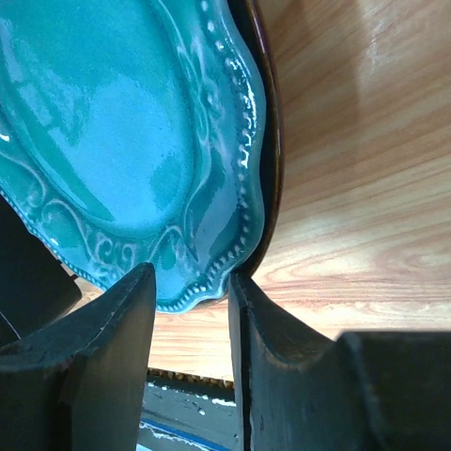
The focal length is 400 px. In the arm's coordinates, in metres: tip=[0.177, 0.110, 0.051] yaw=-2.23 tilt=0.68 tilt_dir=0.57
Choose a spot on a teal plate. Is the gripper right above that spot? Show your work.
Teal plate: pixel (106, 98)
Going straight down, the gripper lands at: (192, 270)
Error right in the image: about -0.061 m
Error up in the image: about 0.045 m
Image right, in the arm's axes = (cos(yaw), sin(yaw)) = (cos(-2.23), sin(-2.23)) = (-0.612, -0.790)
Image up, in the arm's axes = (-sin(yaw), cos(yaw)) = (0.790, -0.612)
Move = error right * image right + error up * image up = -0.061 * (-0.612, -0.790) + 0.045 * (0.790, -0.612) = (0.073, 0.021) m
Goal = tip + move = (0.177, 0.110) + (0.073, 0.021) = (0.250, 0.131) m
Length of the move = sqrt(0.073^2 + 0.021^2) = 0.076 m
Lined up (within 0.02 m)? 0.076 >= 0.02, so no
